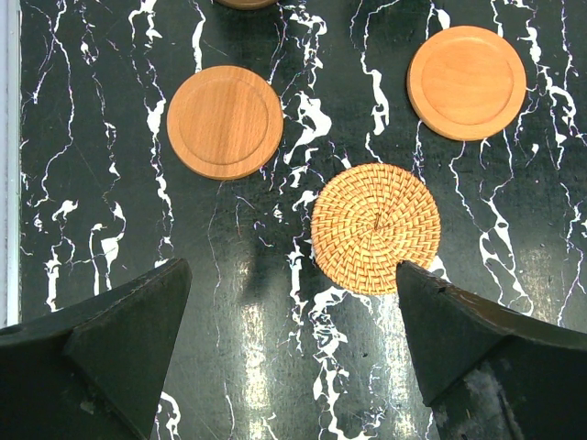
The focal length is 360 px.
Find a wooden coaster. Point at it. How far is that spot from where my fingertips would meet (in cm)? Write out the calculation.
Where the fingertips would meet: at (290, 269), depth ≈ 14.9 cm
Wooden coaster: at (465, 75), depth ≈ 27.4 cm
Ahead = object depth - fingertip depth = 27.4 - 14.9 = 12.5 cm
Right of the fingertips ≈ 13.4 cm
Down from the fingertips ≈ -13.4 cm
Distance = √(ahead² + right² + down²) = √(12.5² + 13.4² + (-13.4)²) = 22.7 cm
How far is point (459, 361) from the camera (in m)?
0.091
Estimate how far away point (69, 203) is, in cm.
28.0
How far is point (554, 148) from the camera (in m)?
0.274
